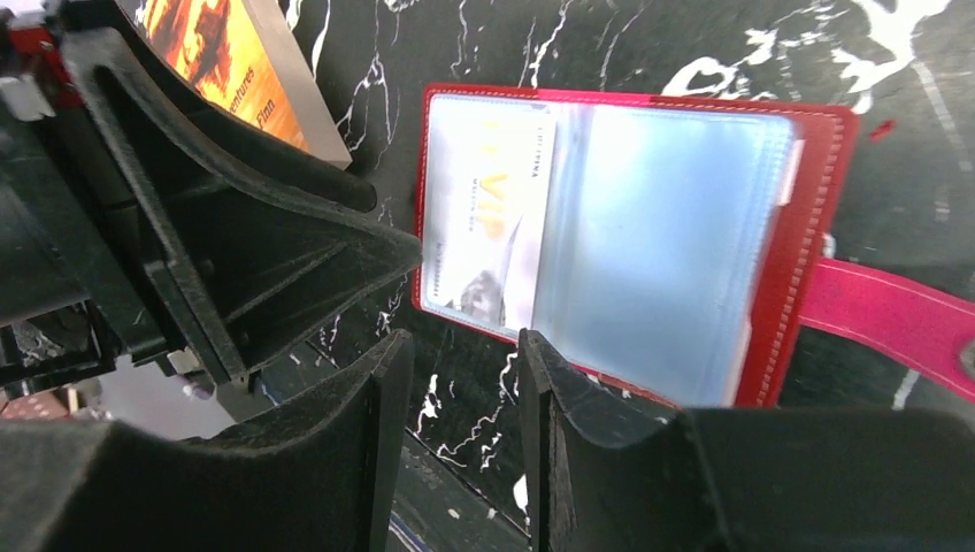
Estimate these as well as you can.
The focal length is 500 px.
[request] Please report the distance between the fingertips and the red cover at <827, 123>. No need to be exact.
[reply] 12 centimeters
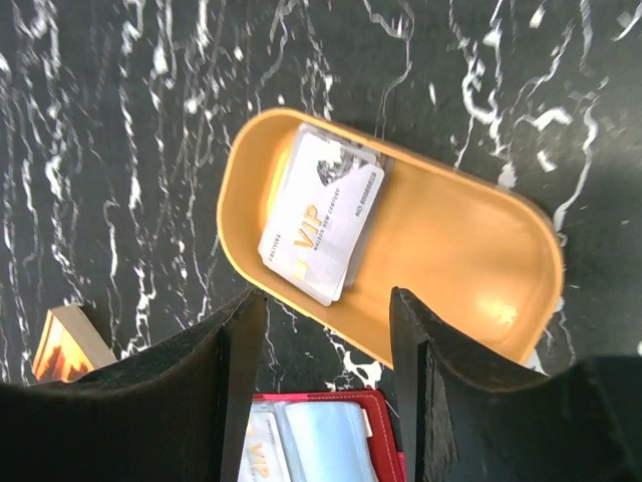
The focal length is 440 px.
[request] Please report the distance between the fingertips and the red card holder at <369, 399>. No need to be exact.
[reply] 15 centimeters
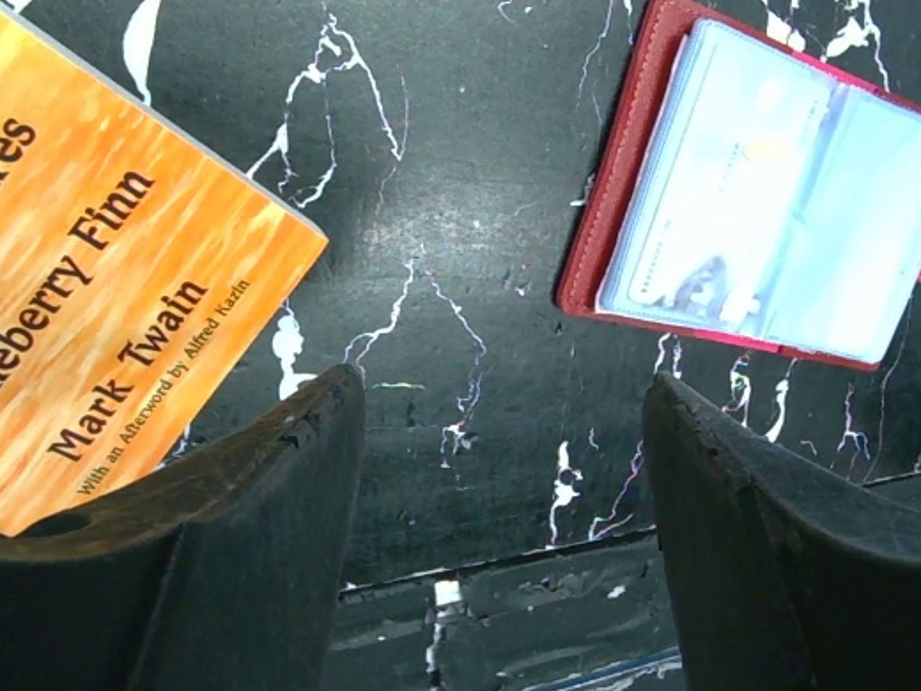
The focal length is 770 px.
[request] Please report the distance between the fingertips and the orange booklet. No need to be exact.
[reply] 11 centimeters
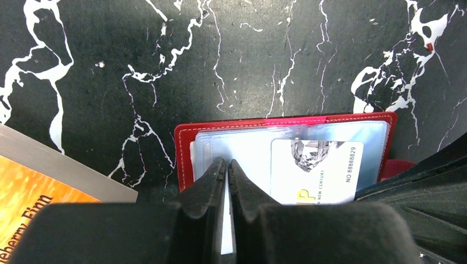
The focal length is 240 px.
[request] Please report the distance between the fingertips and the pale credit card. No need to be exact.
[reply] 6 centimeters
